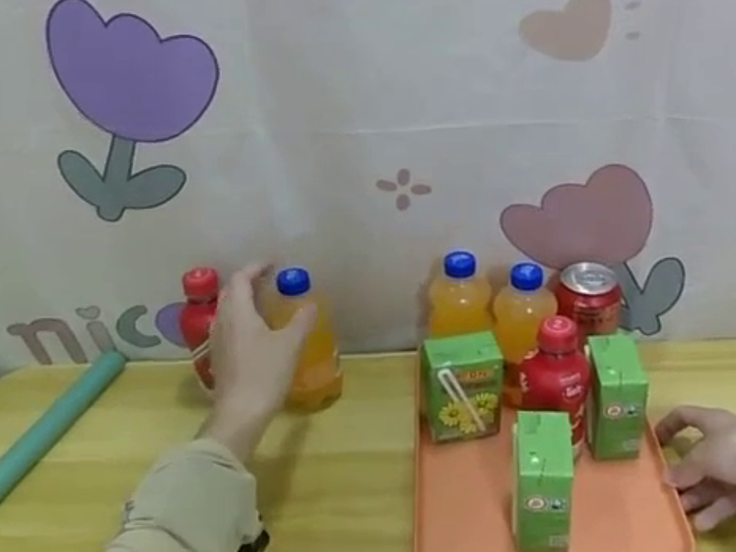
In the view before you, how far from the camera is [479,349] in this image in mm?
643

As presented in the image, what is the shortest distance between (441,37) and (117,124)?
0.293m

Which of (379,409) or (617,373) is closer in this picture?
(617,373)

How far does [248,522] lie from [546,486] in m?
0.206

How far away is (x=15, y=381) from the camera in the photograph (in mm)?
837

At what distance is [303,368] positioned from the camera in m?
0.713

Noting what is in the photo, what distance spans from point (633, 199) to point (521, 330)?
0.185m

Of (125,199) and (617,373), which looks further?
(125,199)

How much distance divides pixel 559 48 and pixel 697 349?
403 millimetres

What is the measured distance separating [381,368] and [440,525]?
0.754ft

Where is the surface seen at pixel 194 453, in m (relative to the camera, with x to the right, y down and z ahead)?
(-0.111, 0.128, 0.516)

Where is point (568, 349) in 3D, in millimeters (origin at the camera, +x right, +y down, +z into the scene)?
(161, 65, 582)

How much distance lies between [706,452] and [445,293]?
0.877 feet

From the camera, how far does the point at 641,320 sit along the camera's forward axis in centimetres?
77.1

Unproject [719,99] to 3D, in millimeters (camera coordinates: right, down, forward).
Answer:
(316, -176, 616)

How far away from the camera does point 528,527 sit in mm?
571

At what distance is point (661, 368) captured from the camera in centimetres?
76.7

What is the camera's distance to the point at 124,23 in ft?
1.950

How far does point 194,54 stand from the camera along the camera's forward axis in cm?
60.6

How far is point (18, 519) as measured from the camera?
659 mm
